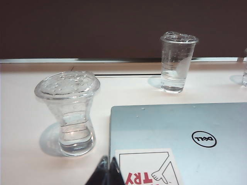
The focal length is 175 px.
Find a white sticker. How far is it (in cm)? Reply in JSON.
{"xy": [148, 167], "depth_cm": 25.3}
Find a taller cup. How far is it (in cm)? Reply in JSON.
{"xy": [176, 62], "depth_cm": 45.0}
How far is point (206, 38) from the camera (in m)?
0.685
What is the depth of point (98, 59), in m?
0.715
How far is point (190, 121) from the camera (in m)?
0.350
